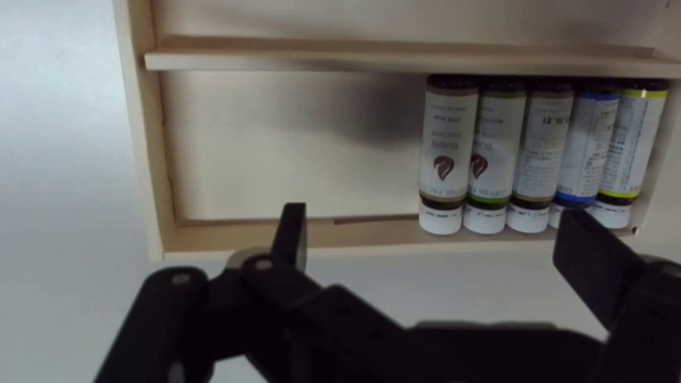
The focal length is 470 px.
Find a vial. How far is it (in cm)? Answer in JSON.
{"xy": [452, 89], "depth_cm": 20.9}
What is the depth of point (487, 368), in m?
0.09
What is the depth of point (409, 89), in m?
0.23
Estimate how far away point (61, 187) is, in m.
0.22
